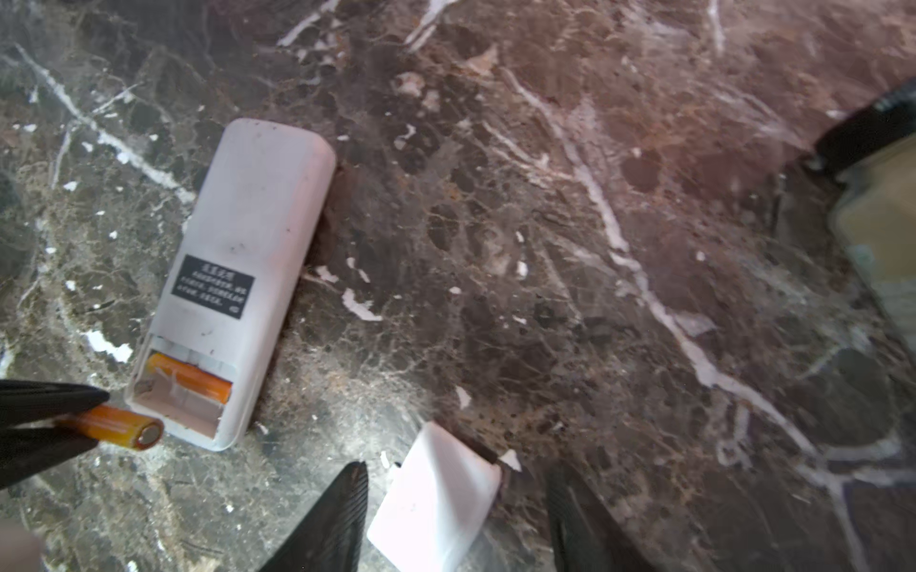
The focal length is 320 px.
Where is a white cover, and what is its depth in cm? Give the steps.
Position in the image: (435, 511)
Edge pixels: (392, 481), (478, 535)
Apparent size = sqrt((478 - 392)^2 + (535 - 481)^2) = 102 px
True size ≈ 3.6 cm
Distance = focal length * true size / apparent size = 320 * 3.6 / 102 = 11.3 cm
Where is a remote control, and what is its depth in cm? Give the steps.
Position in the image: (257, 207)
Edge pixels: (174, 260), (290, 301)
Apparent size = sqrt((290 - 174)^2 + (301 - 260)^2) = 123 px
True size ≈ 5.5 cm
Distance = focal length * true size / apparent size = 320 * 5.5 / 123 = 14.3 cm
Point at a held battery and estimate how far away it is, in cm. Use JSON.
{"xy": [117, 425], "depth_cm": 11.0}
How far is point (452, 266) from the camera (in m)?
0.138
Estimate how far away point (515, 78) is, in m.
0.146
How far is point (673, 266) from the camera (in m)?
0.124
